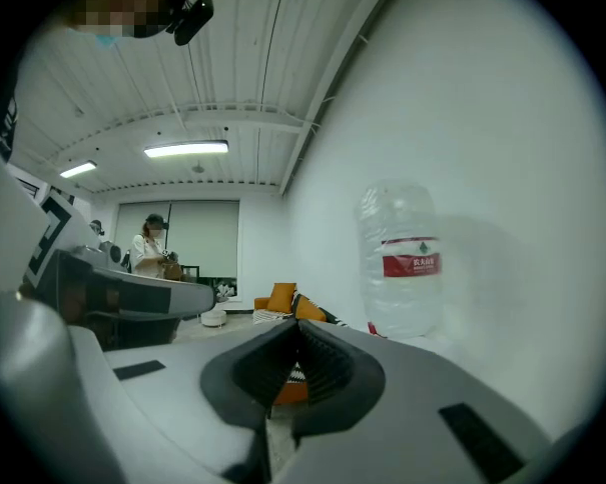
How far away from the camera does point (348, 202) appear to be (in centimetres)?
107.1

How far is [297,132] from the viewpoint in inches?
64.64

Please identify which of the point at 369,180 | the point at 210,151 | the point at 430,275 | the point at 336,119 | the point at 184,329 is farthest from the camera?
the point at 184,329

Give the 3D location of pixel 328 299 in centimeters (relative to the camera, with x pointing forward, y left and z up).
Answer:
(131.7, -22.9, -52.3)

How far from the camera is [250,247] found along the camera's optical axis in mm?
2965

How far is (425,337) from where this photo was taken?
33.7 centimetres

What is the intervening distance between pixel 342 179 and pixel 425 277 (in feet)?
3.33

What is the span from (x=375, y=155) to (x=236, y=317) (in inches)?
126.76

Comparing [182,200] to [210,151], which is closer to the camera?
[210,151]

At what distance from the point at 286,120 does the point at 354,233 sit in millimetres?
1579

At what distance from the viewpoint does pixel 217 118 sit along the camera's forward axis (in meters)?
1.31

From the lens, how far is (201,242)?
113.21 inches

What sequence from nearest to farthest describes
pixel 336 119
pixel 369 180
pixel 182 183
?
pixel 369 180, pixel 336 119, pixel 182 183

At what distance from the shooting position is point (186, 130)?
136.6 centimetres

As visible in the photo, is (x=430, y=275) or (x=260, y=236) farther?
(x=260, y=236)

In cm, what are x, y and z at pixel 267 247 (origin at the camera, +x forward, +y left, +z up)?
(302.4, 71.1, -11.1)

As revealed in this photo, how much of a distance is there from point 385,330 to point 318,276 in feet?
3.96

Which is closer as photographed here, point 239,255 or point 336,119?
point 336,119

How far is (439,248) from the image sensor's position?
339 millimetres

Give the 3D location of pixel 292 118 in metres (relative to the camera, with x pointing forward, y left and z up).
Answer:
(1.539, 0.116, 1.492)

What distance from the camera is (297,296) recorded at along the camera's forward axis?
2081 millimetres

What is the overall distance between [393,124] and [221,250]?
330.5 cm

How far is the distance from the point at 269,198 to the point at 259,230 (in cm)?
75.2
